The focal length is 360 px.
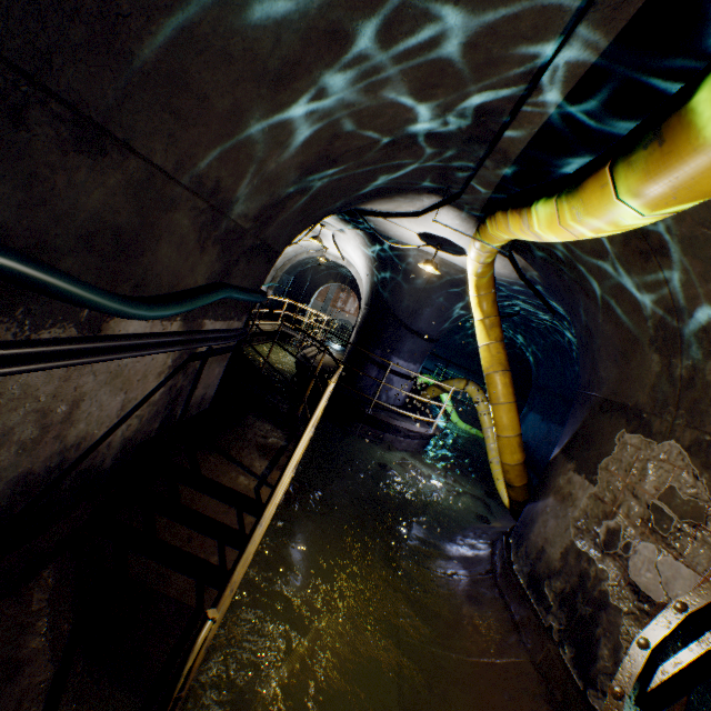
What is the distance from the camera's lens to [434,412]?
11.8m

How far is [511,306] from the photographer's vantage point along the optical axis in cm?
941

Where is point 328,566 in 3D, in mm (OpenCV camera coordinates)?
(-333, 2575, 4348)

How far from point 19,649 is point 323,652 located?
2.28 metres

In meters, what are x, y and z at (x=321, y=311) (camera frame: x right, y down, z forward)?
(-3.55, -4.59, 37.22)

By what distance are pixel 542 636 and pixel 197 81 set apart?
17.7 feet

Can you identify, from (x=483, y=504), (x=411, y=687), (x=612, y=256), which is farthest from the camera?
(x=483, y=504)

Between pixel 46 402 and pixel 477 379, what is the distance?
1785cm

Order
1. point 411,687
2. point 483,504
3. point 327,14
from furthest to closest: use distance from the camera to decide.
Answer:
point 483,504 > point 411,687 > point 327,14

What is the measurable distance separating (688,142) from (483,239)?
318 centimetres

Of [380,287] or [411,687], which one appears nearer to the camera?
[411,687]

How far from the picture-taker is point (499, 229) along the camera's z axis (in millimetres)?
3436

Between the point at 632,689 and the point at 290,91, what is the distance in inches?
159

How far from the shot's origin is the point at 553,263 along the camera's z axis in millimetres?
4859

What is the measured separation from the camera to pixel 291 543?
14.6ft

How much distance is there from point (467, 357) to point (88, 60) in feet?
58.5

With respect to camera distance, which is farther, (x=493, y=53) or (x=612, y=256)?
(x=612, y=256)

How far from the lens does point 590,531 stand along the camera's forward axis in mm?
3793

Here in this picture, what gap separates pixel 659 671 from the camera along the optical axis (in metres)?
2.04

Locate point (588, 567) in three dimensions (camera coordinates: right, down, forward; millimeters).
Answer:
(2381, 2165, 3637)

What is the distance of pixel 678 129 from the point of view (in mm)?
1288

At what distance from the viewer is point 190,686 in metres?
2.47

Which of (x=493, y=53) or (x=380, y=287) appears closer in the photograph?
(x=493, y=53)
